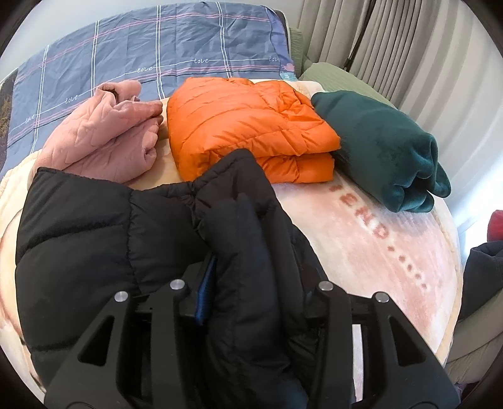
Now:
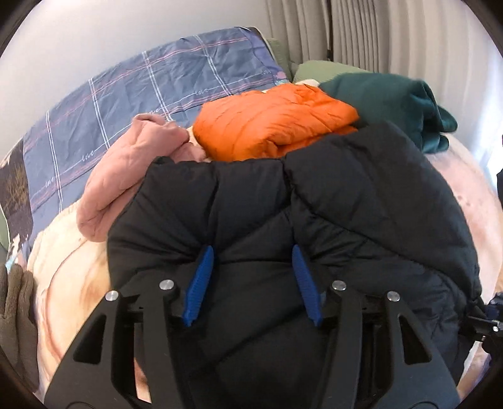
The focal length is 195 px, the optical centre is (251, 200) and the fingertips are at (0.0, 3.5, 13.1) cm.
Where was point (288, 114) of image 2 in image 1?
[250, 125]
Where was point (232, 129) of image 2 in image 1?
[191, 121]
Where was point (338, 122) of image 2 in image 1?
[311, 148]
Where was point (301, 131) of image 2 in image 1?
[258, 149]
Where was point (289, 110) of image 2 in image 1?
[254, 119]
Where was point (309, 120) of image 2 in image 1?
[273, 138]
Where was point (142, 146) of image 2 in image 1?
[88, 125]
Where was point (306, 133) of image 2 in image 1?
[265, 152]
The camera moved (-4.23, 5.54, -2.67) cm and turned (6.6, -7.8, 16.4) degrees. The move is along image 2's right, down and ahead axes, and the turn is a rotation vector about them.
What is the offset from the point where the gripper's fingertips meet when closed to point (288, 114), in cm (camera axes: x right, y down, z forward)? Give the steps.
Match in image 1: (250, 125)
Lens distortion: too large to triangulate
Depth by eye ≈ 24.5 cm
Right of the camera ≈ 5.1 cm
Down from the camera ≈ -11.7 cm
Offset = (right, down, depth) - fingertips = (5.1, -11.7, 24.5) - (0.0, 3.5, 13.1) = (5.1, -15.2, 11.4) cm
Between the fingers? no
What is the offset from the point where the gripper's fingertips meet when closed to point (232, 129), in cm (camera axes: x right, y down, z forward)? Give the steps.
Match in image 1: (191, 121)
Lens distortion: small
Without the rotation = (191, 121) rotated by (-6.6, 7.8, -16.4) degrees = (205, 163)
Parallax in y = 163 - 129 = 34 px
Pixels from centre = 163 - 200 = -37 px
Depth = (focal length · move down - pixels from centre · move ahead) / parallax = (195 · 5.54 - (-37) · (-2.67)) / 34 = (1080.3 - 98.79) / 34 = 981.51 / 34 = 28.9 cm
Right of the camera ≈ -3.0 cm
Down from the camera ≈ -11.2 cm
Offset = (right, down, depth) - fingertips = (-3.0, -11.2, 28.9) - (0.0, 3.5, 13.1) = (-3.0, -14.7, 15.8) cm
Between the fingers? no
